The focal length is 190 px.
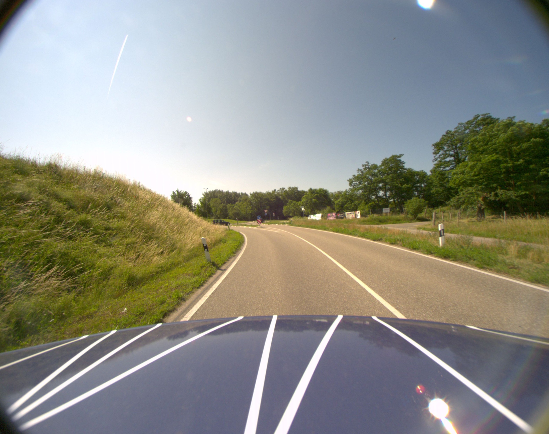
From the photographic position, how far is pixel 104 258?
5.93 metres

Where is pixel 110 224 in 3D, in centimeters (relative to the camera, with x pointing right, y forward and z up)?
(-701, 818, -22)

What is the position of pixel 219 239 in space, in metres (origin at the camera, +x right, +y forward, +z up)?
(-4.26, 14.51, -1.55)

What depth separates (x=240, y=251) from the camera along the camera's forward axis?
33.4 ft

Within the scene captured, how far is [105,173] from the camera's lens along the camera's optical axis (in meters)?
13.1

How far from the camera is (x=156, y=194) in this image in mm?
17039

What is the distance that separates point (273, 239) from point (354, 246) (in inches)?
244

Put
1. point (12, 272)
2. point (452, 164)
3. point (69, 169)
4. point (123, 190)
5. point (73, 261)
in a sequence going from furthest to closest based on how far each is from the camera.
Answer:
point (452, 164) → point (123, 190) → point (69, 169) → point (73, 261) → point (12, 272)

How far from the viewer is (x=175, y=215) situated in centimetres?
1546

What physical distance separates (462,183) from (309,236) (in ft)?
90.4

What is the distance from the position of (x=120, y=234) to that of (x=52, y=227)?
6.04ft

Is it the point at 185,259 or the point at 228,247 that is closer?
the point at 185,259

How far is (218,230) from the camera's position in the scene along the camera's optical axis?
2027cm

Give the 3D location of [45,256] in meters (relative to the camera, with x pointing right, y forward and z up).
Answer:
(-5.34, 4.48, -0.87)

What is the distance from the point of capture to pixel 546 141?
72.1ft

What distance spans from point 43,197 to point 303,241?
452 inches

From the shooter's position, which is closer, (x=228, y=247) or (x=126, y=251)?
(x=126, y=251)

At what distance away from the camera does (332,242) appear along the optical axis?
11.1 metres

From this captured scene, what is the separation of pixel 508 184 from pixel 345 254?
36.4 meters

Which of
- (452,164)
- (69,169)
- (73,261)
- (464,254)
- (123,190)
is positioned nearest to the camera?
(73,261)

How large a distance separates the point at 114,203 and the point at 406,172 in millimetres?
85284

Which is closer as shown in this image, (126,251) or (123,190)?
(126,251)

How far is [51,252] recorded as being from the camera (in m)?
4.85
